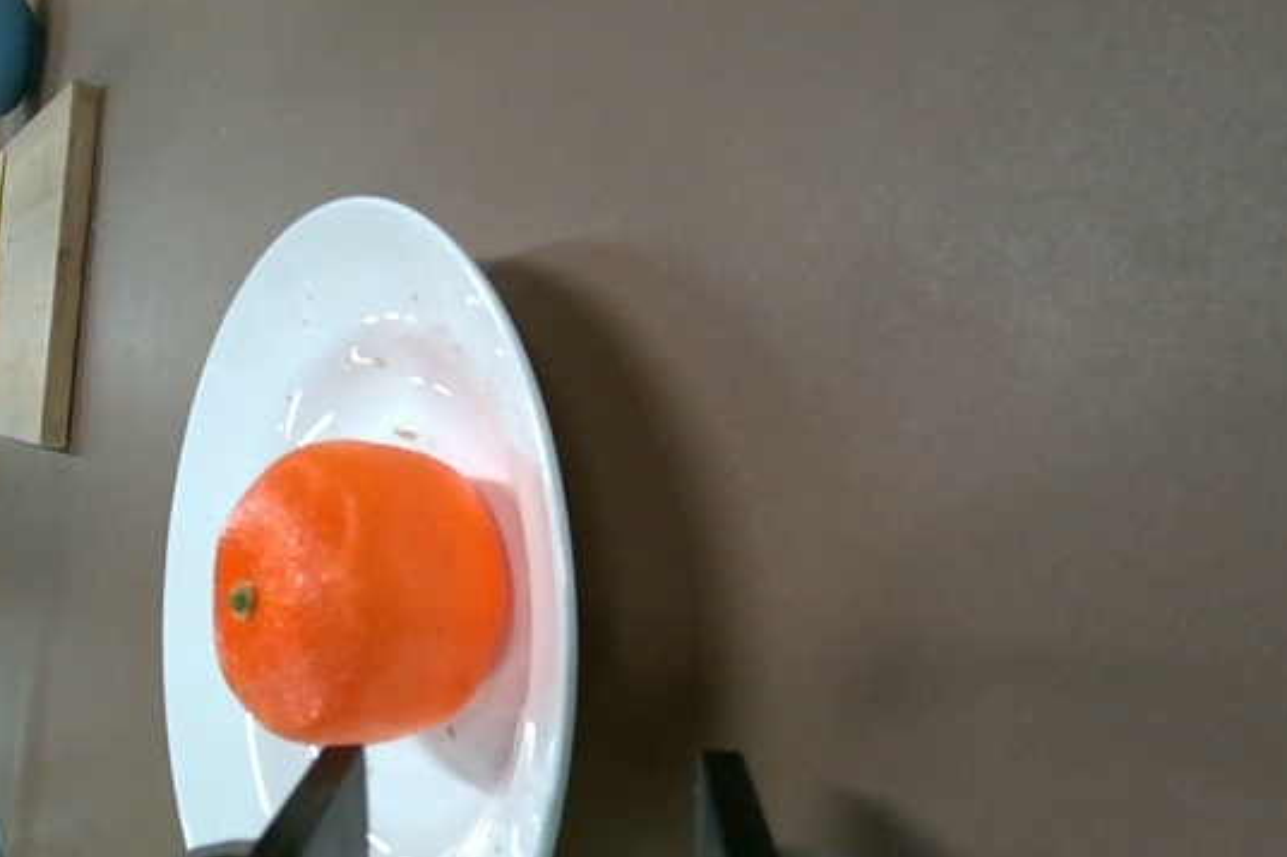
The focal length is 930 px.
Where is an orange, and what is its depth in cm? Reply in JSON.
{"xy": [358, 579], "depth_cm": 19.8}
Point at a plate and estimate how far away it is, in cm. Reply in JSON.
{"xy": [363, 332], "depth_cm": 27.1}
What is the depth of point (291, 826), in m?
0.129
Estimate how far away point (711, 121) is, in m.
0.201
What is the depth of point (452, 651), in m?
0.210
